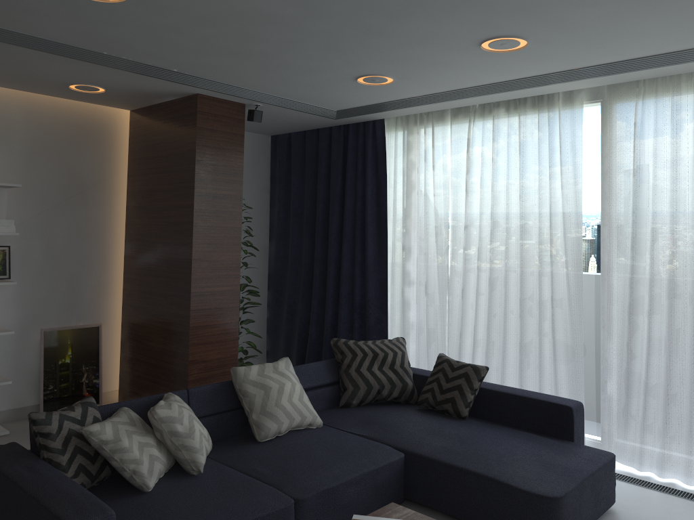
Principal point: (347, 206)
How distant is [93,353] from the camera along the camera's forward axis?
5069 mm

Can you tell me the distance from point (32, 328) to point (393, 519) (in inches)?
141

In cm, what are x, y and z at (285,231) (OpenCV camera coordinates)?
(-64, 26, 625)

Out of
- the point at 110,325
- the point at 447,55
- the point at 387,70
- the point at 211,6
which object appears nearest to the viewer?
the point at 211,6

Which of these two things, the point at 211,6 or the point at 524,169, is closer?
the point at 211,6

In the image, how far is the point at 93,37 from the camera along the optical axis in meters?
3.30

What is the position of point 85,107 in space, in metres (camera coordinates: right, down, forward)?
(-2.22, -0.84, 5.08)

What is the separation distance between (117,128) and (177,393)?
285 centimetres

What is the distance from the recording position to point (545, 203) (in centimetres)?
444

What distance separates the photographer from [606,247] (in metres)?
4.19

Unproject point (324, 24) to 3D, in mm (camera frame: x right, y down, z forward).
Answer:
(-115, -920, 3025)

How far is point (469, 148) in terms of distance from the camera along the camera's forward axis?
484 centimetres

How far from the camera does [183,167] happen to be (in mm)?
4632

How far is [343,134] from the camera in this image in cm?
574

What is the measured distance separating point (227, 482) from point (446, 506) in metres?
1.17

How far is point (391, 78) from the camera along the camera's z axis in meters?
4.02

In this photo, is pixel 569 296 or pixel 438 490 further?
pixel 569 296

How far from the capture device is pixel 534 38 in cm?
317

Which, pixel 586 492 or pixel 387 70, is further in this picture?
pixel 387 70

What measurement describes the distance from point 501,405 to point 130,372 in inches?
119

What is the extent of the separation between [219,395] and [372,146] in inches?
110

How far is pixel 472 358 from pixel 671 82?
96.6 inches

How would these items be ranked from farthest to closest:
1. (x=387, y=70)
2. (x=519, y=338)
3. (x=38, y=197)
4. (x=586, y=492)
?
(x=38, y=197), (x=519, y=338), (x=387, y=70), (x=586, y=492)
